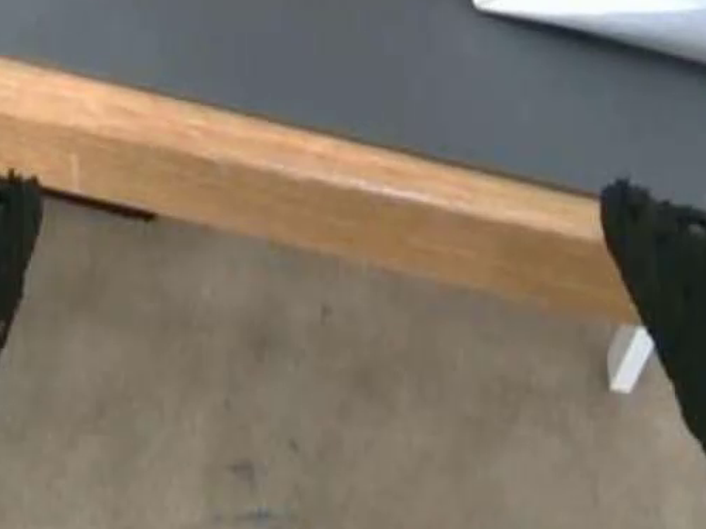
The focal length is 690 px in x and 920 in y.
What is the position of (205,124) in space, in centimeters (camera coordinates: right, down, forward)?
(-4.5, -3.2, 21.0)

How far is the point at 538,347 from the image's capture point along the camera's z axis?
113.5 cm

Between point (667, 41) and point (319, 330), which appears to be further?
point (319, 330)

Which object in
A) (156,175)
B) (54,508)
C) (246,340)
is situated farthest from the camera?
(246,340)

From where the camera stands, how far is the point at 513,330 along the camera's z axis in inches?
45.10

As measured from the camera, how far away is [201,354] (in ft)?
3.50

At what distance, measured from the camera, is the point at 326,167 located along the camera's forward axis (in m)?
0.20

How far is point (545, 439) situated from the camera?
3.459 ft

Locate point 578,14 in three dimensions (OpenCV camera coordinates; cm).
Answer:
(7.3, -6.2, 23.5)

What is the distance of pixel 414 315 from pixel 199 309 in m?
0.34

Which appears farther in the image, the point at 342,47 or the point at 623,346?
the point at 623,346

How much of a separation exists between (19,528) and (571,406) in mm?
792

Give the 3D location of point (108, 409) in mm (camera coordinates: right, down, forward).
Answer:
(-360, 162, 1002)

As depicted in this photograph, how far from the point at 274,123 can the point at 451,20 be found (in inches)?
2.91

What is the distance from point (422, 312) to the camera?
45.11 inches

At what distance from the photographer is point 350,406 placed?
1.05m

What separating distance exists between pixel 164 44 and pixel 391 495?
2.681 feet

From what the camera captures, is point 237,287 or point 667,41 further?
point 237,287

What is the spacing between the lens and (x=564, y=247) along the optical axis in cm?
20.4

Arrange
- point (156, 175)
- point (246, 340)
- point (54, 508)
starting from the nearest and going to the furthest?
point (156, 175) < point (54, 508) < point (246, 340)

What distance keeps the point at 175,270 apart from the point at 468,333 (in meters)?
0.48

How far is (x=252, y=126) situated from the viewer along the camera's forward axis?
0.694 ft

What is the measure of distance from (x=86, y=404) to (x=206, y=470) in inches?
7.92
